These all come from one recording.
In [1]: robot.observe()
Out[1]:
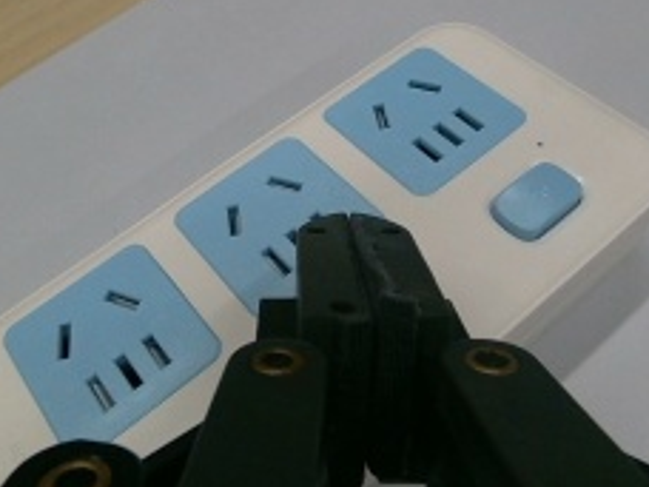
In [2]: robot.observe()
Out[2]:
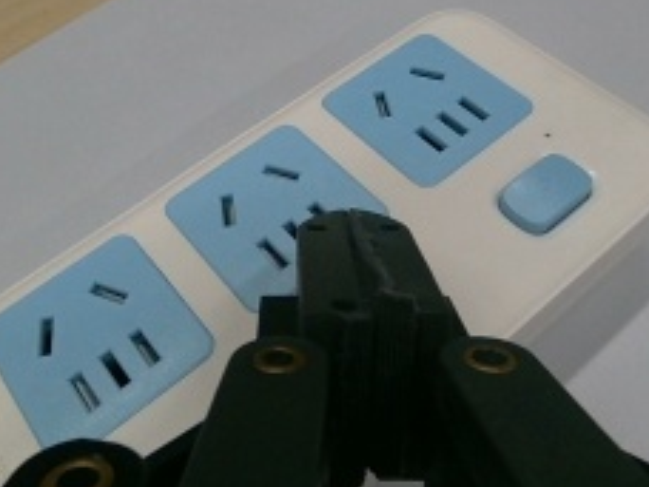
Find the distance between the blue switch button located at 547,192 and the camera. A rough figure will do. 120 mm
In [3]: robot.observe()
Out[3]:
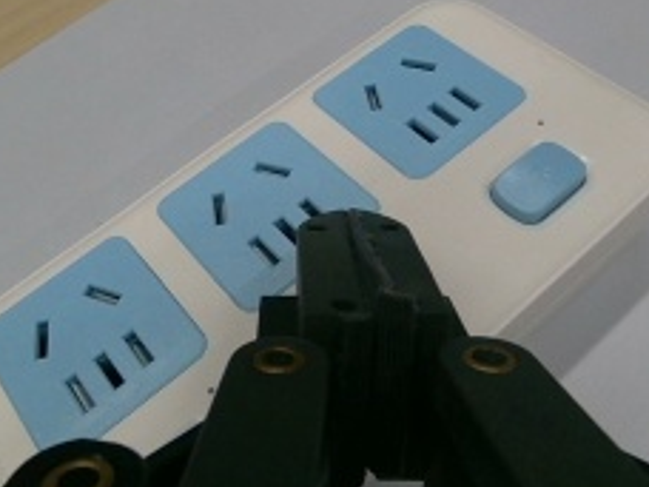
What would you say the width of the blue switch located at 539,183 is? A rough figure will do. 12 mm
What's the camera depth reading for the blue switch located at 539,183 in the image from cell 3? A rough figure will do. 117 mm
